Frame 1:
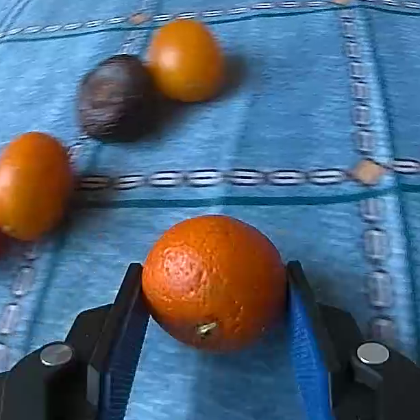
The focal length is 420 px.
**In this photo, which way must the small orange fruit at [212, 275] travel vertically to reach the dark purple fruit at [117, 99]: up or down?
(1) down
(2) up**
2

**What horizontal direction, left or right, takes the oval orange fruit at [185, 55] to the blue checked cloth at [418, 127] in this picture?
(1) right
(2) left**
1

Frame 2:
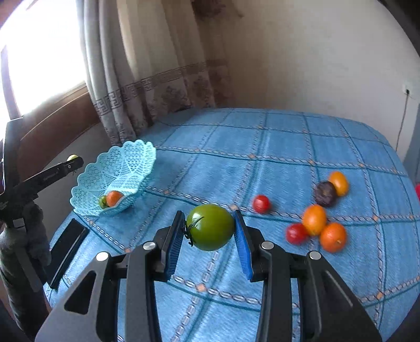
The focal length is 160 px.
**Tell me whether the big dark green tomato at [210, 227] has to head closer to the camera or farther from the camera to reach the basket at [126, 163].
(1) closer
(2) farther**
2

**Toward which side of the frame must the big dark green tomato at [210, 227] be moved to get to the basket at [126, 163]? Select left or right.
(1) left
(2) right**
1

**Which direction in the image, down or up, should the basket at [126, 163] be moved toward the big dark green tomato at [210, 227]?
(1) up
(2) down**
2

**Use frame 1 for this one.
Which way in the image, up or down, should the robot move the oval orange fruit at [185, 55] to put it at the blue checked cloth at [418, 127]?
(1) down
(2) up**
1

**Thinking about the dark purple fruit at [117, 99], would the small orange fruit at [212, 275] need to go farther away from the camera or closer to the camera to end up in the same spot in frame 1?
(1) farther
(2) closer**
1

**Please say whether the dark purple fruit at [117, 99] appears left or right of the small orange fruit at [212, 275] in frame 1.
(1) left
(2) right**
1

